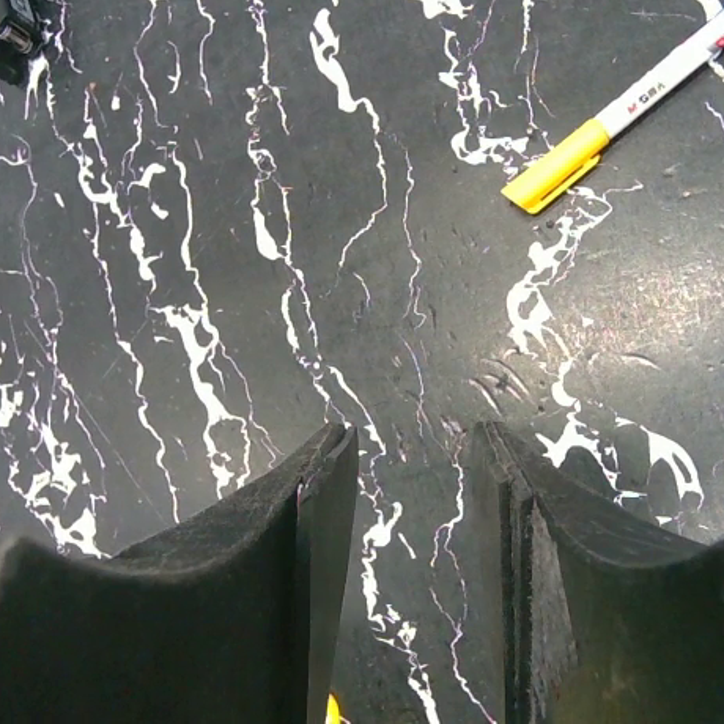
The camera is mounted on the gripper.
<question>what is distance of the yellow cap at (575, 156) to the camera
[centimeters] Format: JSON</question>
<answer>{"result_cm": 22.5}</answer>
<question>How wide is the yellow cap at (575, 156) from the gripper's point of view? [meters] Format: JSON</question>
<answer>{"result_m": 0.014}</answer>
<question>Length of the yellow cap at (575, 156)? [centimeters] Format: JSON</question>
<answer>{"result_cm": 4.1}</answer>
